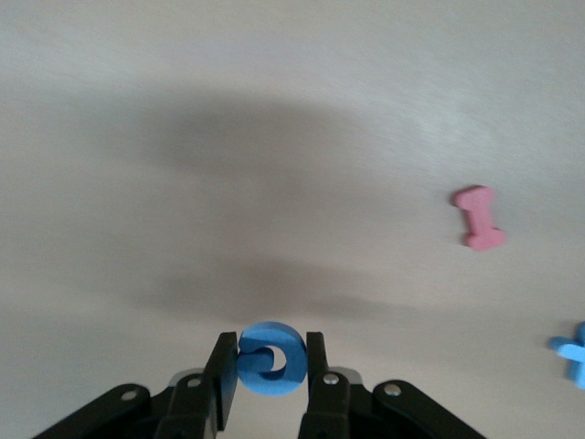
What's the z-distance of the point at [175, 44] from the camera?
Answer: 169 millimeters.
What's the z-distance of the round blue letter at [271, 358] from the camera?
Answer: 145 millimeters.
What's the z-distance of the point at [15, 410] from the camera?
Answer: 232 millimeters.
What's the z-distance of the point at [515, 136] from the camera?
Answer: 168 millimeters.
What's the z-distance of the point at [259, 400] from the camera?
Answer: 215 millimeters.
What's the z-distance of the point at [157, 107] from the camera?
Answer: 177 millimeters.
